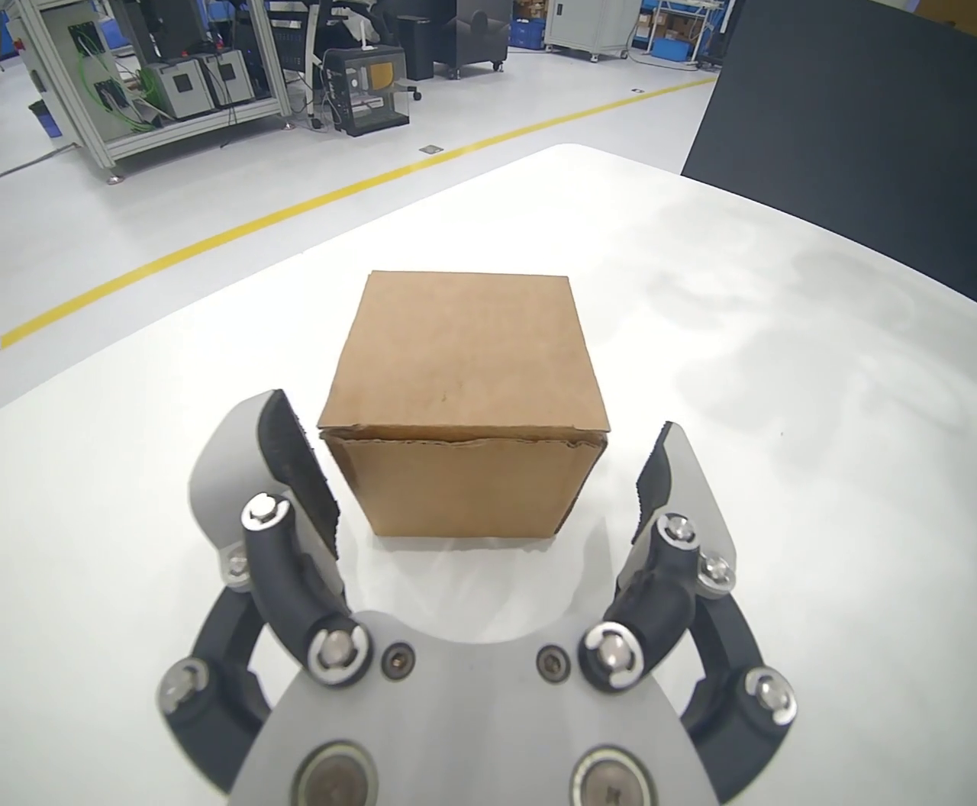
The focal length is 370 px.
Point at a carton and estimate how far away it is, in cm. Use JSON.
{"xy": [465, 405], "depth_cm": 10.6}
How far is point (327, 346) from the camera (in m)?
0.23
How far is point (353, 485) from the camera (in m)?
0.12
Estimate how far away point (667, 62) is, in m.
4.58
